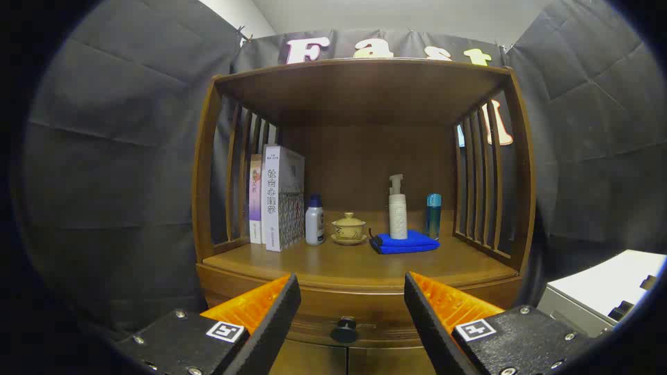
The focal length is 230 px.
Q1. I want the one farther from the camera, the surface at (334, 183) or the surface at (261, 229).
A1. The surface at (334, 183).

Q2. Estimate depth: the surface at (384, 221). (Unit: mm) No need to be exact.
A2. 624 mm.

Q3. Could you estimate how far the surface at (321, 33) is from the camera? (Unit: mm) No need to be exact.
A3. 1039 mm.

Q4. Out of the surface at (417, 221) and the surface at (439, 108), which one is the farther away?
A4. The surface at (417, 221).

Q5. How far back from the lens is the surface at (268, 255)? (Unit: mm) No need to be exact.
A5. 425 mm.

